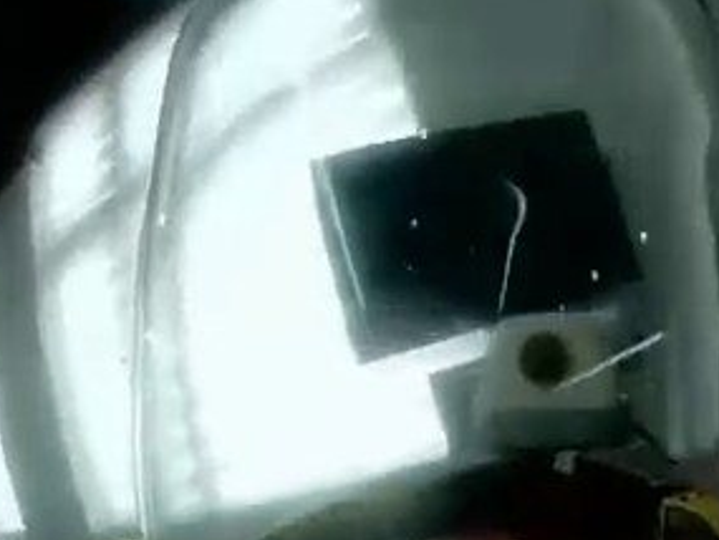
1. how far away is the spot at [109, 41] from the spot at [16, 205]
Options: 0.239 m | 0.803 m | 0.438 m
0.803 m
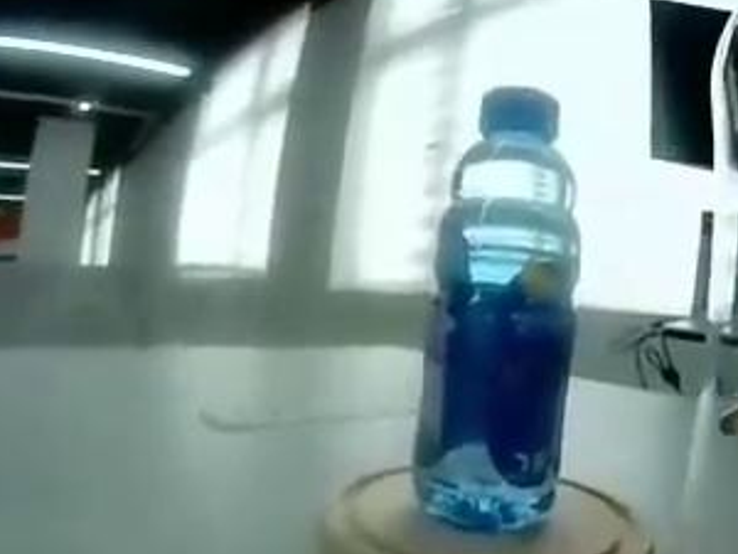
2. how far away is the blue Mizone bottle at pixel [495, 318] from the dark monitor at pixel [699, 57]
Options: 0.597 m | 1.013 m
1.013 m
